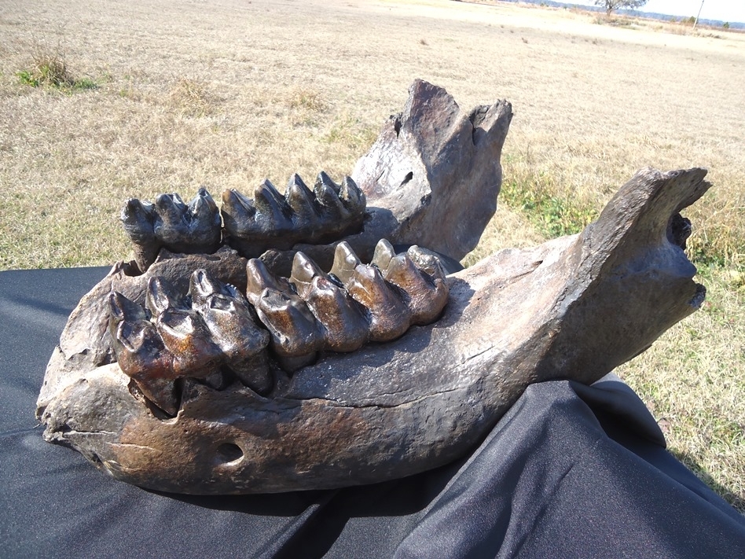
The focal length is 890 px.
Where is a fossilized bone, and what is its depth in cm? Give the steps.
Position in the image: (372, 380)
Opposite edges: (46, 436), (692, 276)
Size in pixels = sqrt((692 - 46)^2 + (436 - 276)^2) = 666 px
Physical size: about 57.1 cm
Depth = focal length * physical size / size in pixels = 890 * 57.1 / 666 = 76.3 cm
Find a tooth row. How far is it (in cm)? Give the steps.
Position in the image: (272, 308)
Opposite edges: (116, 351), (446, 282)
Size in pixels = sqrt((446 - 116)^2 + (351 - 282)^2) = 337 px
Physical size: about 28.2 cm
Depth = focal length * physical size / size in pixels = 890 * 28.2 / 337 = 74.5 cm
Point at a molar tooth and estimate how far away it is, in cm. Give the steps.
Position in the image: (232, 329)
Opposite edges: (197, 270), (266, 389)
Size in pixels = sqrt((266 - 197)^2 + (389 - 270)^2) = 138 px
Physical size: about 11.3 cm
Depth = focal length * physical size / size in pixels = 890 * 11.3 / 138 = 72.9 cm
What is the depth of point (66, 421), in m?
0.804
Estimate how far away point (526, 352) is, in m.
0.755
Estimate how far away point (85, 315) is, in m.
0.858
